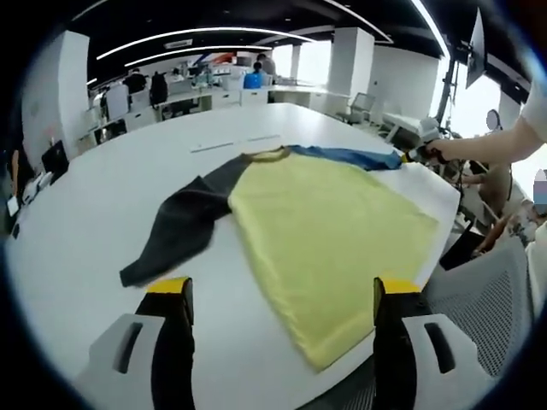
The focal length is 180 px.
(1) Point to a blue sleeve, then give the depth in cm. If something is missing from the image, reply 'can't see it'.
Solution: (350,156), 47.6 cm
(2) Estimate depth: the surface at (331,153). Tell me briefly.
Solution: Somewhere near 48.4 cm.
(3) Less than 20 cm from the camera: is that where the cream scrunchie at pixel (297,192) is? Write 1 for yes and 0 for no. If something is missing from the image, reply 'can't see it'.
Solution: can't see it
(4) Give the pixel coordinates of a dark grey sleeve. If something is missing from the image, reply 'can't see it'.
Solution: (184,226)
